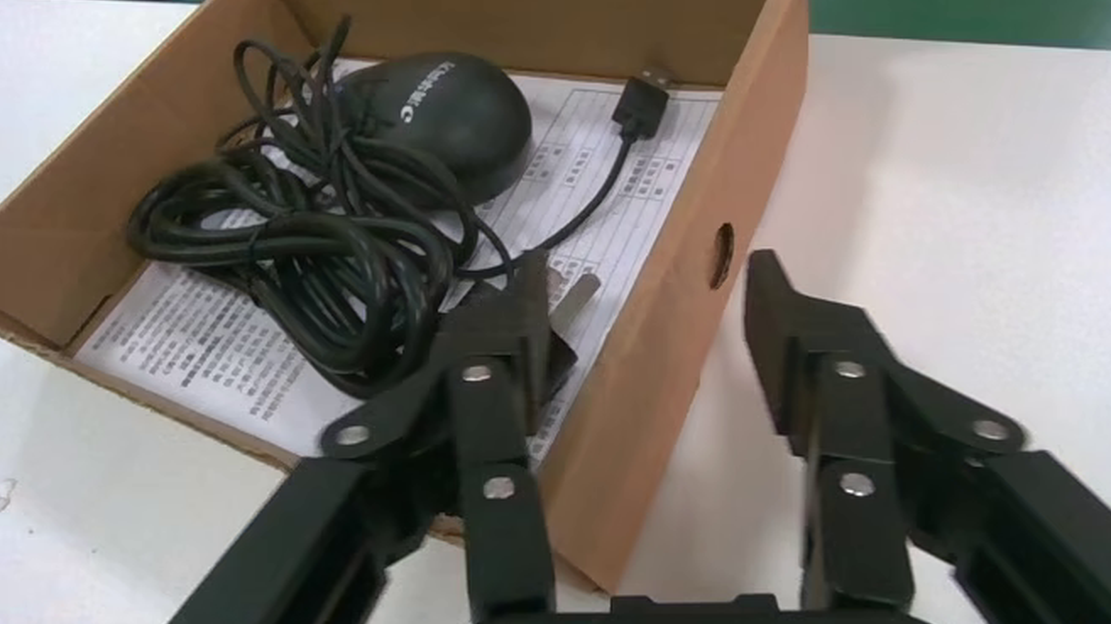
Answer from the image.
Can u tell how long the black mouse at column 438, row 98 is 60 mm
